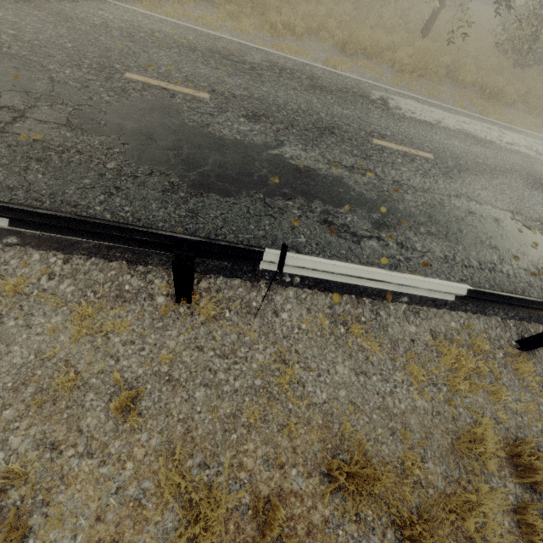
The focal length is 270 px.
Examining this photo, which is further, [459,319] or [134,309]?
[459,319]

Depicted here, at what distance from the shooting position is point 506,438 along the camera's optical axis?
3342mm

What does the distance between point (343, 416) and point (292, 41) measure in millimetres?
10807

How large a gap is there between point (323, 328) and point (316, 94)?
5878mm

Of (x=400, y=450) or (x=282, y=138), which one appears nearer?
(x=400, y=450)

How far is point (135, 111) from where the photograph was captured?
454 centimetres

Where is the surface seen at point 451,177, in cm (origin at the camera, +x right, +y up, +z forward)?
(395, 205, 595)

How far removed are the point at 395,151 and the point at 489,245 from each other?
269 centimetres

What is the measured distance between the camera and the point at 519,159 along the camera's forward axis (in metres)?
7.43

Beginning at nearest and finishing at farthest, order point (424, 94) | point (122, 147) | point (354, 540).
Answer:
point (354, 540) < point (122, 147) < point (424, 94)

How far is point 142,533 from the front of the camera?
7.13 feet

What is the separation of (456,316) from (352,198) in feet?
8.20

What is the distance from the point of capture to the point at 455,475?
297cm

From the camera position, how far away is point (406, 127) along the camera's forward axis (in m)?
6.79

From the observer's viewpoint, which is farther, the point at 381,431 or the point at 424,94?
the point at 424,94

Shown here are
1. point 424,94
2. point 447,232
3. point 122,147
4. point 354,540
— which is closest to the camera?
point 354,540

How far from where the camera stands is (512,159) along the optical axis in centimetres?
733

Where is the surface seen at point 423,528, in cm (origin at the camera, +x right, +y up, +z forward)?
(133, -224, 237)

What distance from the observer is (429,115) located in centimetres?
768

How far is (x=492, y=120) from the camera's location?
29.6 ft

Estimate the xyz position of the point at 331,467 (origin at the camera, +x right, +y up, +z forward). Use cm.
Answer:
(57, -188, 260)

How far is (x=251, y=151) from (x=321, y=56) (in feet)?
21.8

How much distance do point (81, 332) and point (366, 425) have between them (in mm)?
3188
